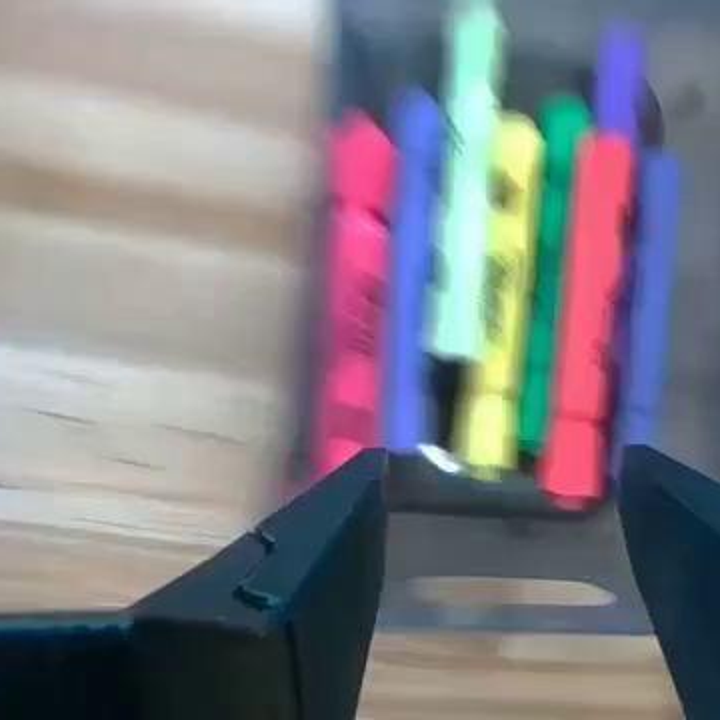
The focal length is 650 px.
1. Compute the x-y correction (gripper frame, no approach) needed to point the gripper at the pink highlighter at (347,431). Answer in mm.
Left 44 millimetres, down 38 millimetres
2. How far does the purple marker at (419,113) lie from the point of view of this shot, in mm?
About 213 millimetres
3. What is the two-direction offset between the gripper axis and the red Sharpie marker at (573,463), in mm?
Right 28 millimetres, down 47 millimetres
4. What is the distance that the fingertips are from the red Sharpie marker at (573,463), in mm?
About 103 millimetres
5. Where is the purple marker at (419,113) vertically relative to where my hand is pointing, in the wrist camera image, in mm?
Up 57 millimetres
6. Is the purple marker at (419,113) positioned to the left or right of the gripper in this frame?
Left
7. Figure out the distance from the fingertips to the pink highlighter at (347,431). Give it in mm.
About 108 millimetres
